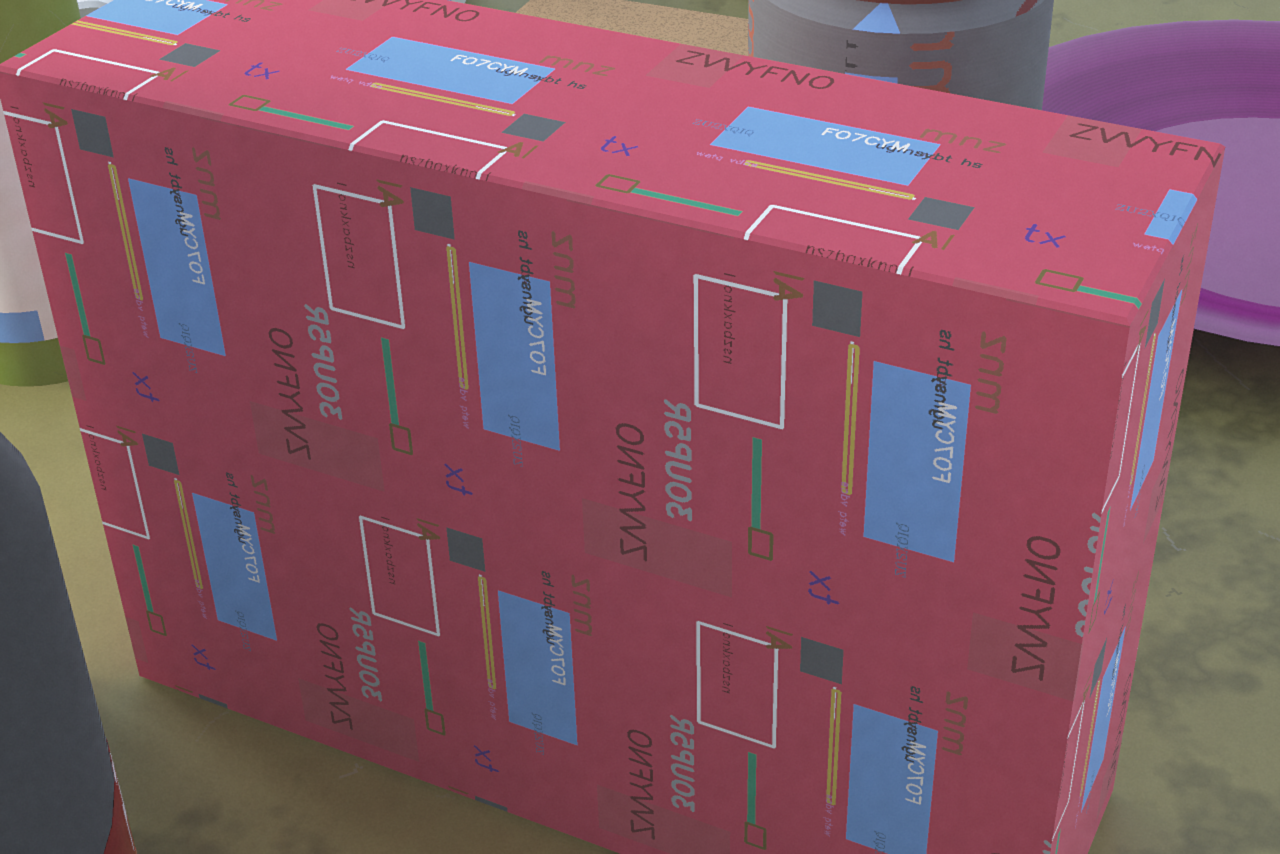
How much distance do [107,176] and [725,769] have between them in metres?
0.162

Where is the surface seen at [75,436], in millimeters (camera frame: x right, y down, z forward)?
(-156, 3, 521)

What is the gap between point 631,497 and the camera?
33.5cm

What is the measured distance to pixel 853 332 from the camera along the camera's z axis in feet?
0.963

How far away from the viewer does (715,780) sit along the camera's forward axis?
36.6cm

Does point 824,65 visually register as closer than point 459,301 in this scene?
No

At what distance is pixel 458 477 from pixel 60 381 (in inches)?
9.14

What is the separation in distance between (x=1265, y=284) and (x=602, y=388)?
30.9 cm

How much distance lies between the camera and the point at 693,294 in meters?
0.304

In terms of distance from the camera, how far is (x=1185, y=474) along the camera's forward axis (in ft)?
1.624

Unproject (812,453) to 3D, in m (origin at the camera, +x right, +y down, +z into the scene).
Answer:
(0.028, 0.004, 0.311)

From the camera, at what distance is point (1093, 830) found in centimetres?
38.9

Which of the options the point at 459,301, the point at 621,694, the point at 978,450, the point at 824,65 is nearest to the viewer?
the point at 978,450

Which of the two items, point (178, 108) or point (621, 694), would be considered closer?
point (178, 108)

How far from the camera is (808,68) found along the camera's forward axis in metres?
0.342

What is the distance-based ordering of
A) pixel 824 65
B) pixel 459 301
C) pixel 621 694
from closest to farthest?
pixel 459 301
pixel 621 694
pixel 824 65

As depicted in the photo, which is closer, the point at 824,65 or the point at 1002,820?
the point at 1002,820

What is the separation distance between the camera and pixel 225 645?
417 mm

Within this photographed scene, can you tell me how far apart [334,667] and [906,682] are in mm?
134

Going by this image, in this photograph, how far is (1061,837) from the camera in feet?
1.129

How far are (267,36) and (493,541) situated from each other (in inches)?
4.14

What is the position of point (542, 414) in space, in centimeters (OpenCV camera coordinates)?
(-1.7, -0.2, 33.4)

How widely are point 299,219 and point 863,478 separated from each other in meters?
0.111
